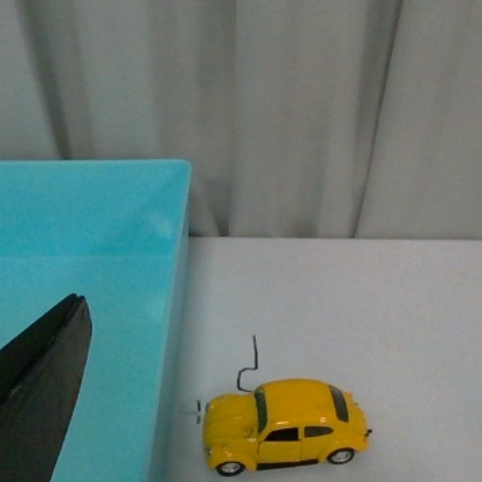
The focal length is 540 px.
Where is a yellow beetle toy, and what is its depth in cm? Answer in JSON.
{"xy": [286, 426], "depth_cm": 32.3}
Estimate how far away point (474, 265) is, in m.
0.521
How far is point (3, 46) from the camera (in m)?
0.421
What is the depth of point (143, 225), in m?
0.493
